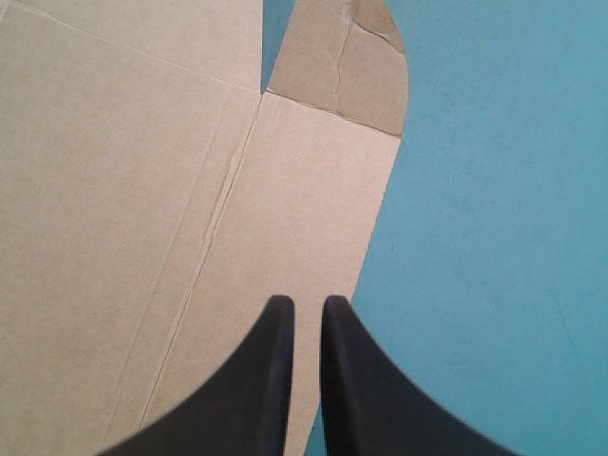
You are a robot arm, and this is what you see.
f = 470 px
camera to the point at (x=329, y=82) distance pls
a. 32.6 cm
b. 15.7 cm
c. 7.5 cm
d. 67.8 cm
a
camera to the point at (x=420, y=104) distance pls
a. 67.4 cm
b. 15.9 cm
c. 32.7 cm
c
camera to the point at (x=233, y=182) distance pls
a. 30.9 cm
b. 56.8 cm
a
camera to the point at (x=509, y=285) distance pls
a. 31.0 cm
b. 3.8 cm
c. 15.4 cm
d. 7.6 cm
a
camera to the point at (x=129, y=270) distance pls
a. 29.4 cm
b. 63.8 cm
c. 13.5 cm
a
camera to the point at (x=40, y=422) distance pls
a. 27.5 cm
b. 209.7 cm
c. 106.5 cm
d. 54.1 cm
a
